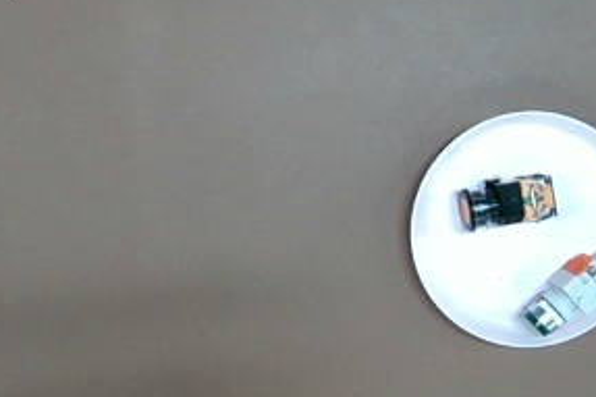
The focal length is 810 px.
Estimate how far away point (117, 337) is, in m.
0.66
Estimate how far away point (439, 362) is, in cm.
65.4
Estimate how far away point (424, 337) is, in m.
0.65
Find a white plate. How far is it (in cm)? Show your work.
Position in the image: (482, 277)
Opposite edges: (530, 113), (530, 346)
Size in pixels = 346 - 113 = 233 px
Real size ≈ 18.3 cm
Distance = focal length · real size / size in pixels = 810 · 18.3 / 233 = 63.6 cm
